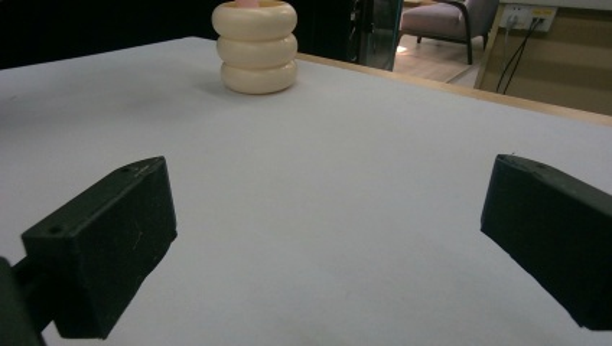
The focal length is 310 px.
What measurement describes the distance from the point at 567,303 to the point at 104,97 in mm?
470

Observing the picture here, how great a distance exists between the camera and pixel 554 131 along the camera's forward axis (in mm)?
311

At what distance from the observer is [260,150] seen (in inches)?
11.24

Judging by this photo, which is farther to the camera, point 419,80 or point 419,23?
point 419,23

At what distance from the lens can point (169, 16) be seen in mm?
935

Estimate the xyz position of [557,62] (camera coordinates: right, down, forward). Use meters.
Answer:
(0.982, -0.430, 1.212)

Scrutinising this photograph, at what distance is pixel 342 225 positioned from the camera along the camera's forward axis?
0.670 feet

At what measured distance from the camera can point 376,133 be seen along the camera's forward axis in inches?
12.32

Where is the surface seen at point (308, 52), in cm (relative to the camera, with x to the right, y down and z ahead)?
(1.3, -58.0, 150.9)

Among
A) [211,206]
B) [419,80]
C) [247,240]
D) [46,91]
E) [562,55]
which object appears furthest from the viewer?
[562,55]

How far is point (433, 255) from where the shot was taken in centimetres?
18.3

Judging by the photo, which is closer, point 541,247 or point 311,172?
point 541,247

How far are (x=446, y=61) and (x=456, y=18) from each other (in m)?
0.405

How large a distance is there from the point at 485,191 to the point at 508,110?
7.15 inches

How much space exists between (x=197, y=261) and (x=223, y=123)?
186mm

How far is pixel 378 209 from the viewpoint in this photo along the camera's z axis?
217 millimetres

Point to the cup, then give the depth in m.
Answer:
(257, 49), 0.363 m

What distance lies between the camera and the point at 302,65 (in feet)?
1.664
